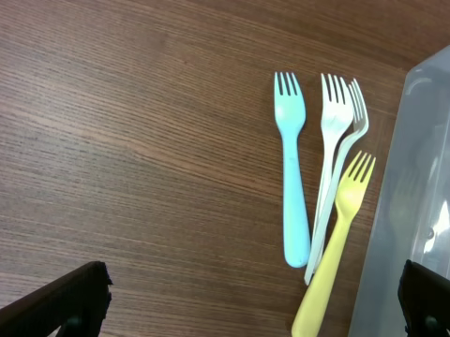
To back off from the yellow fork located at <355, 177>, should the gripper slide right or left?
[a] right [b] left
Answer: [b]
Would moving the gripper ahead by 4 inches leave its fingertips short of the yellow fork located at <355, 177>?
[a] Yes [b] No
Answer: [a]
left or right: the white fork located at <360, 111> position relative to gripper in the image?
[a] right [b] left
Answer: [a]
